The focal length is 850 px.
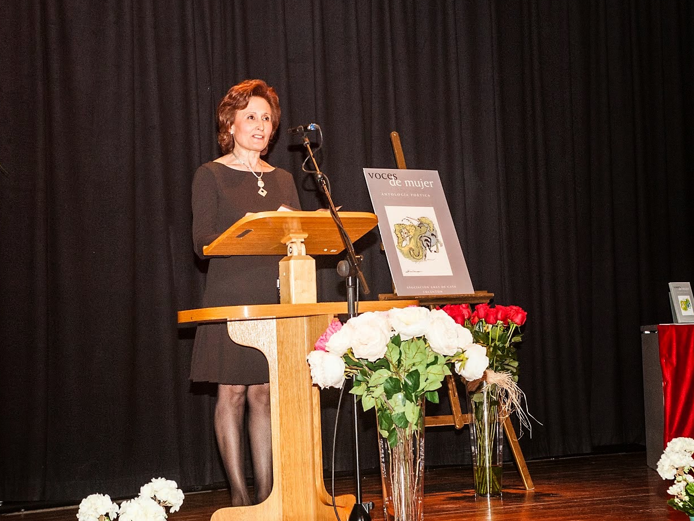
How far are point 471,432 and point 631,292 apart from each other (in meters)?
2.09

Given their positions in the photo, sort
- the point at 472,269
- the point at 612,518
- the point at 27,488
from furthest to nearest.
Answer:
the point at 472,269, the point at 27,488, the point at 612,518

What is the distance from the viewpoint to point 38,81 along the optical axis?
4.49 m

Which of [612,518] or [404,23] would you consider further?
[404,23]

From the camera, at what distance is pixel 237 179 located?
129 inches

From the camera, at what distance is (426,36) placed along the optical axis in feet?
17.5

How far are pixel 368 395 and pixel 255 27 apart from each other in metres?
2.95

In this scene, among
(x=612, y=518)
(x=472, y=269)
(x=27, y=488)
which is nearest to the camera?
(x=612, y=518)

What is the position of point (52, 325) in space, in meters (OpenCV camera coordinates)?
(-1.51, 0.34, 4.43)

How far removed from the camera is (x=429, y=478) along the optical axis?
4.70m

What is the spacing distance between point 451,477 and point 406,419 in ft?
7.26

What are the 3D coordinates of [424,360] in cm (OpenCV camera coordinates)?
(23, 30, 258)

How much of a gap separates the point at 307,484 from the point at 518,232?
9.72 feet

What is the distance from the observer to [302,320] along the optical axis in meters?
2.97

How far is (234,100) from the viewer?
10.8ft

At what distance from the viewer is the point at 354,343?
2506mm

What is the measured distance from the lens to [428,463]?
197 inches

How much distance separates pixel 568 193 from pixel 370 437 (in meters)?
2.08

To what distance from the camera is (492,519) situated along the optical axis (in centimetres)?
342

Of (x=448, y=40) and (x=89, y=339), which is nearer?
(x=89, y=339)

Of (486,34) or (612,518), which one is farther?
(486,34)

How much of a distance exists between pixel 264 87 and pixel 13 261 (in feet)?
6.07

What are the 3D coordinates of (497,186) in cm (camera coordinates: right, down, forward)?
(96, -47, 539)
